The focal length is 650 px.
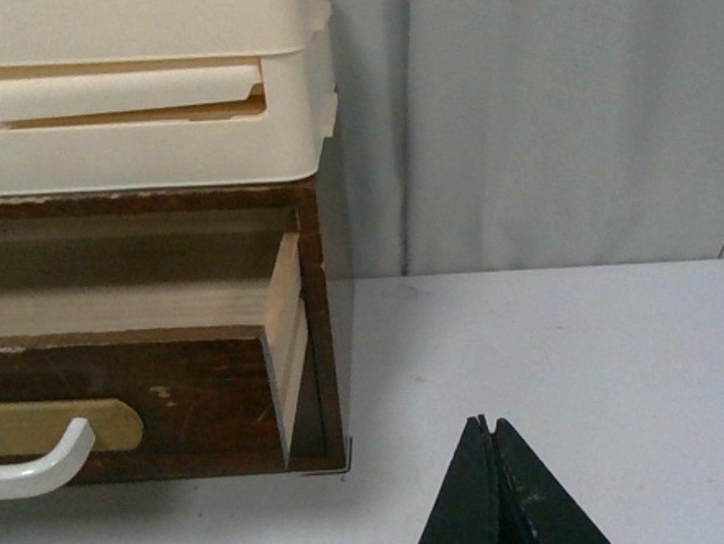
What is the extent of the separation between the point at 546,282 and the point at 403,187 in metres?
0.174

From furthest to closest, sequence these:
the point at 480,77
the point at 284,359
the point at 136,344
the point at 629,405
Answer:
the point at 480,77
the point at 629,405
the point at 284,359
the point at 136,344

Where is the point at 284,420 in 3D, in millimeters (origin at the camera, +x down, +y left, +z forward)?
(66, 34, 290)

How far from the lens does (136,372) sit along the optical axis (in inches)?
10.19

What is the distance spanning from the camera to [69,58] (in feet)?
1.027

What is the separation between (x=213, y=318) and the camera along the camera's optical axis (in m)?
0.381

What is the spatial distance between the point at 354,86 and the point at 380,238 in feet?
0.501

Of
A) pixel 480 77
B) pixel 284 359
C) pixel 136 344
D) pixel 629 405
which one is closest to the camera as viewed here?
pixel 136 344

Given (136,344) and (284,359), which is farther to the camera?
(284,359)

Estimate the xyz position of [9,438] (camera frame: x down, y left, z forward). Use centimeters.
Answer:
(6.6, 14.0, 26.7)

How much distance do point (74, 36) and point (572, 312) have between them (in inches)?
18.18

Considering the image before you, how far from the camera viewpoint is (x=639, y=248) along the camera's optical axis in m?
0.650

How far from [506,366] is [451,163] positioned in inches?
7.55

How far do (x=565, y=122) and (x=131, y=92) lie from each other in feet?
1.267

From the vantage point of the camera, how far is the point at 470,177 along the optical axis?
604 mm

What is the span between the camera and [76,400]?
0.265 m

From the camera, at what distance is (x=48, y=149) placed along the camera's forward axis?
335 millimetres

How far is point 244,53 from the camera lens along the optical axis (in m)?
0.314

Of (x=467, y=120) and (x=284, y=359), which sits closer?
(x=284, y=359)

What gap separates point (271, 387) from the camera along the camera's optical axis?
0.881 ft

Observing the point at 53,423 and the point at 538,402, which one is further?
the point at 538,402

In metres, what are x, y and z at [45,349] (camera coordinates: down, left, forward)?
(0.029, 0.119, 0.252)

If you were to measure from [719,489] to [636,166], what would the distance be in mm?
305
